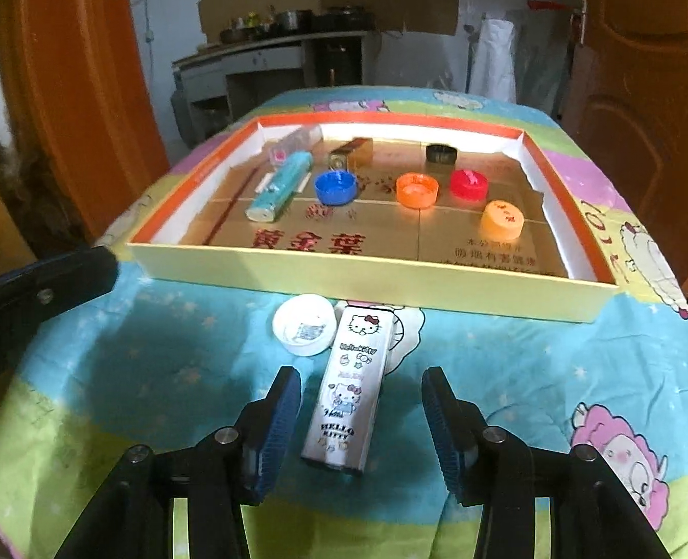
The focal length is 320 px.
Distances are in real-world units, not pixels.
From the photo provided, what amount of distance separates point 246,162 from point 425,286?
0.24 m

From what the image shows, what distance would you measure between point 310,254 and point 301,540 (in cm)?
12.6

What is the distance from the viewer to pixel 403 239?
199 millimetres

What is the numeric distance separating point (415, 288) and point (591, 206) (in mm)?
230

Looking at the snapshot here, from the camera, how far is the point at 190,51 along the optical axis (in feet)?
5.86

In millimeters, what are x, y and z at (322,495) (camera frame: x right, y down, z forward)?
(-10, 85, 103)

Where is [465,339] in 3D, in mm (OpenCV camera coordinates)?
(61, 30, 148)

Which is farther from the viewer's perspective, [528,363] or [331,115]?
[331,115]

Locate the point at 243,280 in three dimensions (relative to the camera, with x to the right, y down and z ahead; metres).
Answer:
(-0.058, 0.000, 0.176)

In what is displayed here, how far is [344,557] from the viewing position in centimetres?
8.5

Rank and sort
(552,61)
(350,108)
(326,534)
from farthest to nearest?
(552,61)
(350,108)
(326,534)

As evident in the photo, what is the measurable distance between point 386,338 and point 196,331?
0.11 meters

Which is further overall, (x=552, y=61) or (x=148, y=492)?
(x=552, y=61)

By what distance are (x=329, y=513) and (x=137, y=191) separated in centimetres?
35.6

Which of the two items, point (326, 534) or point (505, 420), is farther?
point (505, 420)

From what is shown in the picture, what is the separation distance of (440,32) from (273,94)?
1.15m

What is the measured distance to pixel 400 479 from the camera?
0.11m

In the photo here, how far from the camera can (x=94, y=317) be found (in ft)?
0.57

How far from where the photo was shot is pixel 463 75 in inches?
65.64

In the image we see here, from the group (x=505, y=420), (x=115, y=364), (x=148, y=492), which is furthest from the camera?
(x=115, y=364)

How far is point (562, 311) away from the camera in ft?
0.46

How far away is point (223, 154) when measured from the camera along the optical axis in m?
0.28

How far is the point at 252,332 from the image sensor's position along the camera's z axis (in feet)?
0.53
